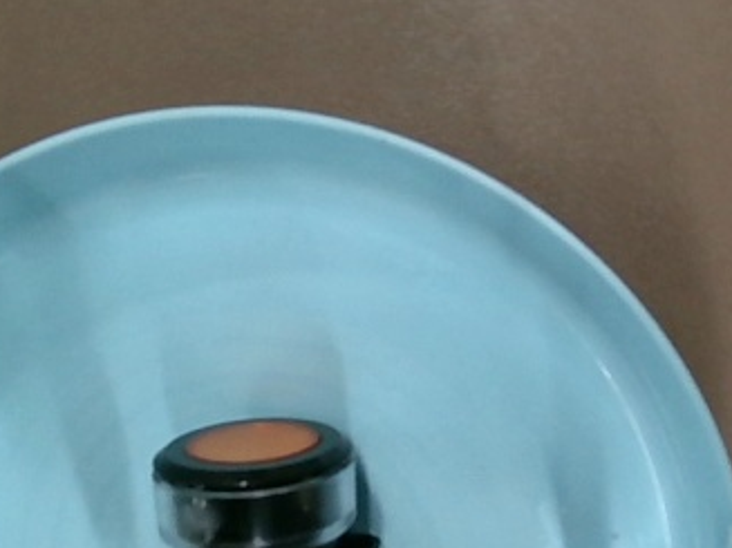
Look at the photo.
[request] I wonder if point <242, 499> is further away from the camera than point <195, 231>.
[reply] Nope
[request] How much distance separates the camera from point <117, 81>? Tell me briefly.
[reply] 173 mm, roughly.
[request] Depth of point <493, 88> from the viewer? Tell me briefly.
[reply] Approximately 164 mm.
